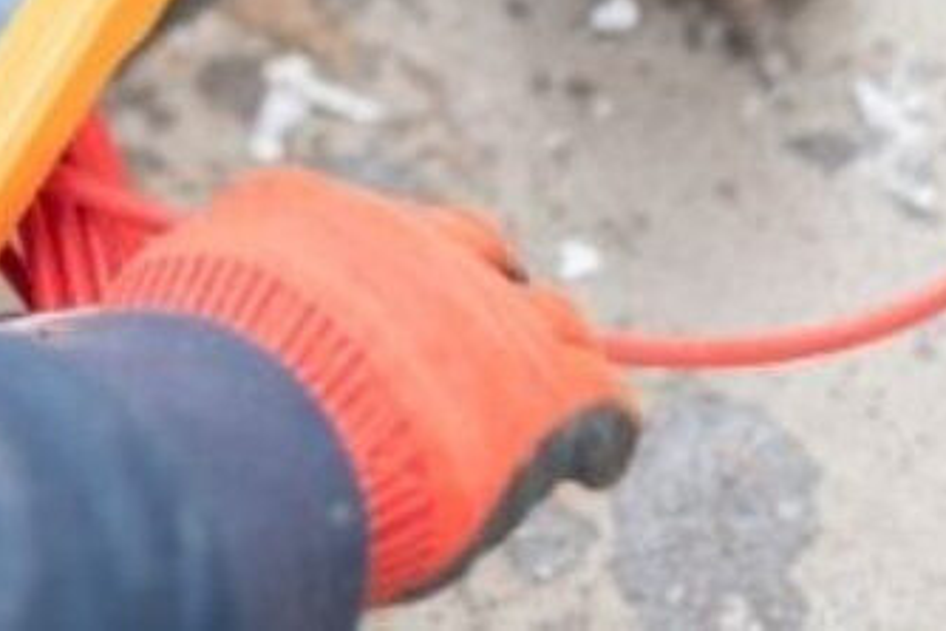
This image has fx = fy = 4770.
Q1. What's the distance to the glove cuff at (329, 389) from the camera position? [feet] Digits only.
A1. 3.7

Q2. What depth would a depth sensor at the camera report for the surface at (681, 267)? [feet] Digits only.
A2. 4.5

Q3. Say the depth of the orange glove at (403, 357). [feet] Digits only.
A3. 3.7

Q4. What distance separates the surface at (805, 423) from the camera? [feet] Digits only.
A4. 4.4

